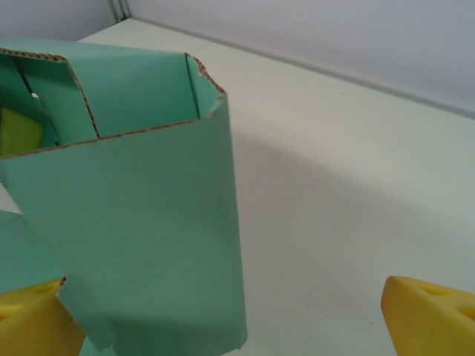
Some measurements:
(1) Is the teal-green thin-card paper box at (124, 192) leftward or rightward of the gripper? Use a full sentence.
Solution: Relative to my fingers, the teal-green thin-card paper box at (124, 192) is on my left.
